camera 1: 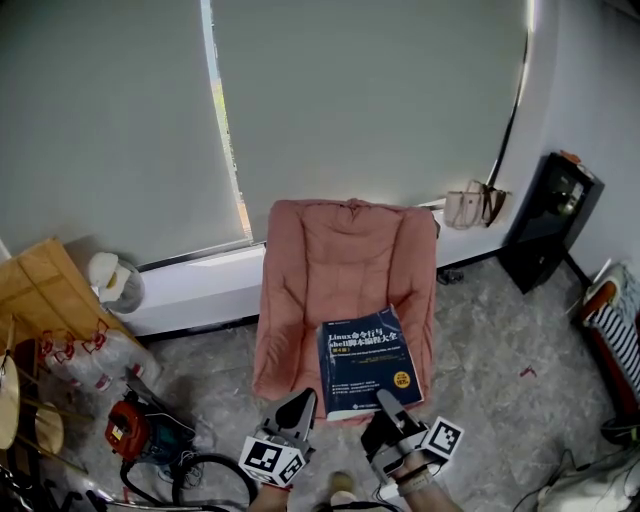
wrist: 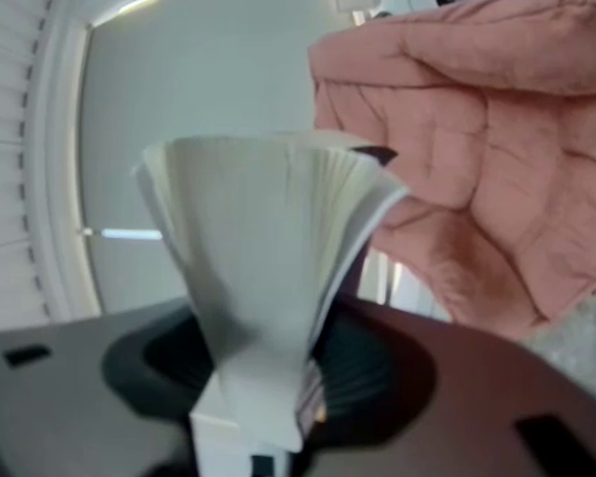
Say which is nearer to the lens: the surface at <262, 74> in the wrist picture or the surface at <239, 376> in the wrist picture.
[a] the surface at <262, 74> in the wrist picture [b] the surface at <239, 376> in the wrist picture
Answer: b
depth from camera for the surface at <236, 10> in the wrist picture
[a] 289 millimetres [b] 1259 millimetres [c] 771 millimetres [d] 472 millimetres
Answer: c
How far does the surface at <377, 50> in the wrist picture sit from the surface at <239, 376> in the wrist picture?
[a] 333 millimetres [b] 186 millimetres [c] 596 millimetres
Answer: c
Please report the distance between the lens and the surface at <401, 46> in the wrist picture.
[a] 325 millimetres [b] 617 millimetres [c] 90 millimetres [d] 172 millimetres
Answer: a
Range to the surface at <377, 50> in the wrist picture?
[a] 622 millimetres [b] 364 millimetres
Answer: b
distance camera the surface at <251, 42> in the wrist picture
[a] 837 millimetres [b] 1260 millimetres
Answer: a
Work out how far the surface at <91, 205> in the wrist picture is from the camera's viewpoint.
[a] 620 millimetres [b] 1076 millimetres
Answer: b
